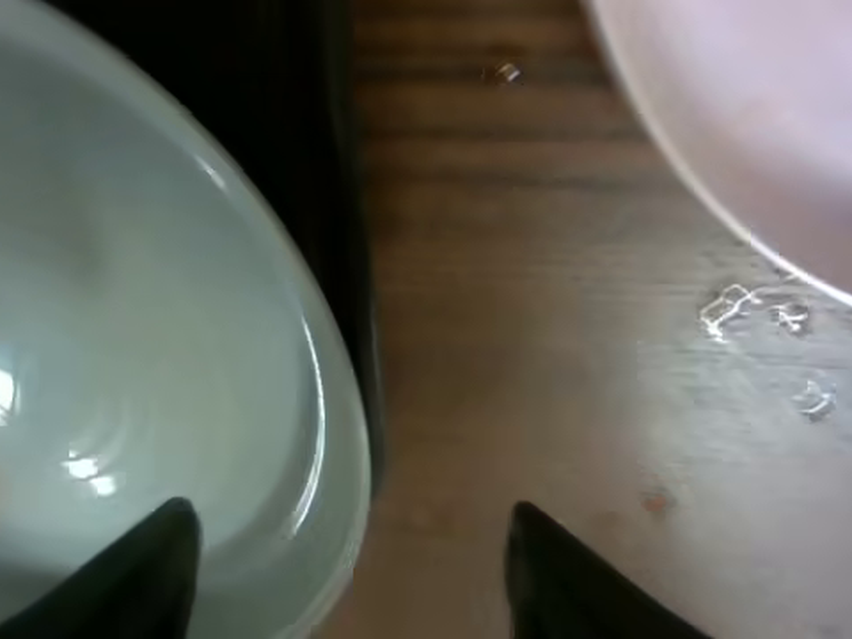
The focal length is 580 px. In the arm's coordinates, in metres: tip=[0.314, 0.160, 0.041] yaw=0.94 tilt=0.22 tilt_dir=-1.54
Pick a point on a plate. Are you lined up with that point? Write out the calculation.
Plate: at (66, 362)
Where the gripper would land: (387, 349)
Offset right in the picture ≈ -0.081 m
Offset up in the picture ≈ -0.008 m
Picture right, in the arm's axes = (cos(yaw), sin(yaw)) = (cos(0.94), sin(0.94)) = (0.590, 0.808)
Picture up, in the arm's axes = (-sin(yaw), cos(yaw)) = (-0.808, 0.590)
Move = offset right × picture right + offset up × picture up = -0.081 × (0.590, 0.808) + (-0.008) × (-0.808, 0.590) = (-0.041, -0.070) m
Goal = tip + move = (0.314, 0.160) + (-0.041, -0.070) = (0.273, 0.090) m
Length of the move = √((-0.041)² + (-0.070)²) = 0.081 m
Lined up (within 0.02 m)? 0.081 ≥ 0.02, so no
